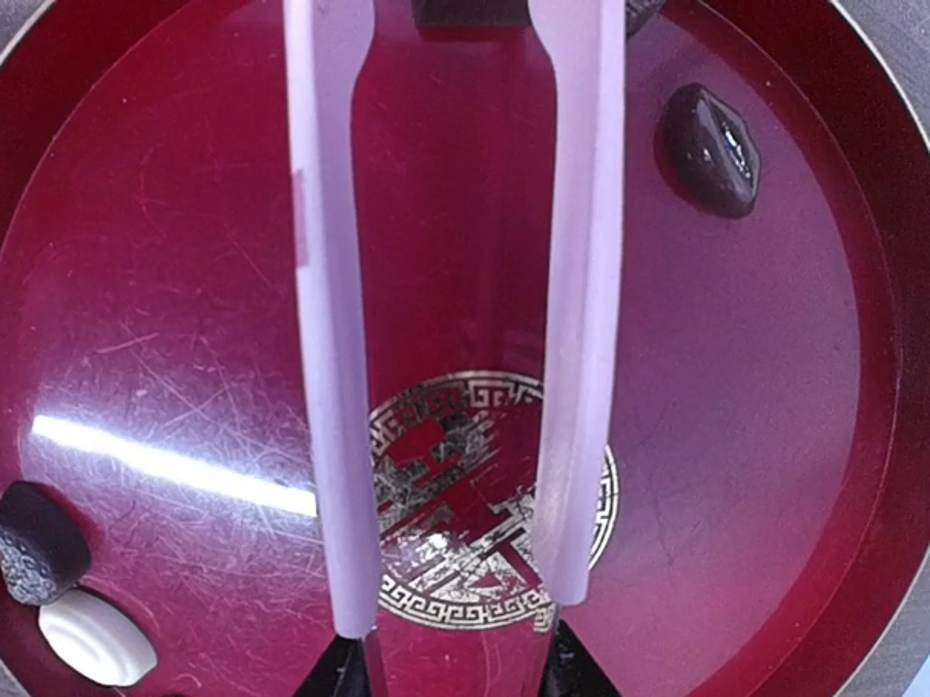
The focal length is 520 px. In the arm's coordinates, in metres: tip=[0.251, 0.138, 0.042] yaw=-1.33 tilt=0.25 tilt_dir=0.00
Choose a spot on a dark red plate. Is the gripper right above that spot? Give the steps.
Dark red plate: pixel (123, 313)
Spot straight below the gripper: (446, 566)
Gap right in the image ~ -0.074 m
Gap up in the image ~ 0.065 m
Image right, in the arm's axes = (cos(yaw), sin(yaw)) = (cos(-1.33), sin(-1.33)) = (0.238, -0.971)
Image up, in the arm's axes = (-sin(yaw), cos(yaw)) = (0.971, 0.238)
Move = gap right * image right + gap up * image up = -0.074 * (0.238, -0.971) + 0.065 * (0.971, 0.238) = (0.046, 0.087) m
Goal = tip + move = (0.251, 0.138) + (0.046, 0.087) = (0.297, 0.225) m
Distance to move = sqrt(0.046**2 + 0.087**2) = 0.098 m
Lined up (within 0.02 m)? 0.098 >= 0.02, so no
